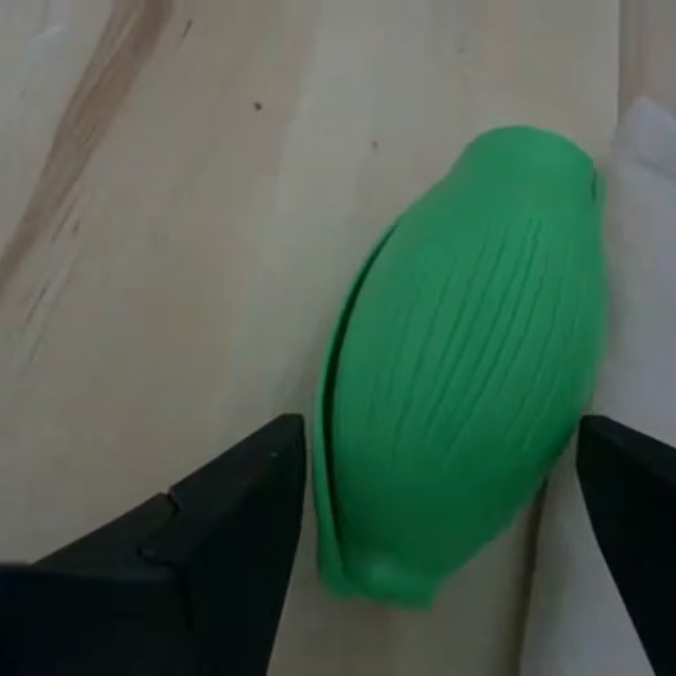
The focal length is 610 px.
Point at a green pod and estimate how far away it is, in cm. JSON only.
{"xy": [468, 335], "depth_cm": 9.5}
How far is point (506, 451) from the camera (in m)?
0.10
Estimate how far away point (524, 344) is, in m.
0.10
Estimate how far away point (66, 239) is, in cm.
12.5
